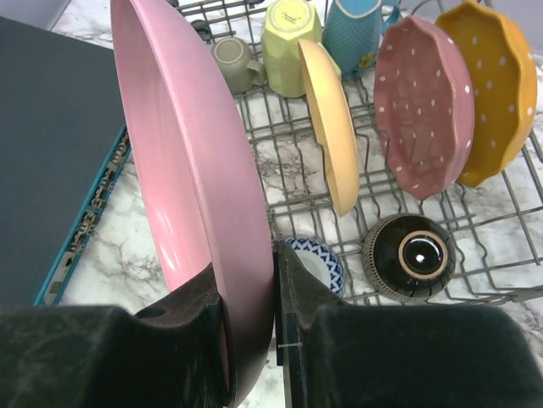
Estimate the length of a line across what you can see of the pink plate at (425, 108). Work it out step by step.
Physical size: about 17.3 cm
Edges: (414, 17), (434, 193)
Size in the image = sqrt((434 - 414)^2 + (193 - 17)^2) = 177 px
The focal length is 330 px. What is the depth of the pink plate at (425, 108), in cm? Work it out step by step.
Depth = focal length * physical size / size in the image = 330 * 17.3 / 177 = 32.3 cm
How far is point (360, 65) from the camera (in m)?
0.455
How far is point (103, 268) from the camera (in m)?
0.462
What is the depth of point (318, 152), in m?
0.478
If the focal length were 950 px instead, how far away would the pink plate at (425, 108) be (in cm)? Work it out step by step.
Depth = focal length * physical size / size in the image = 950 * 17.3 / 177 = 92.9 cm
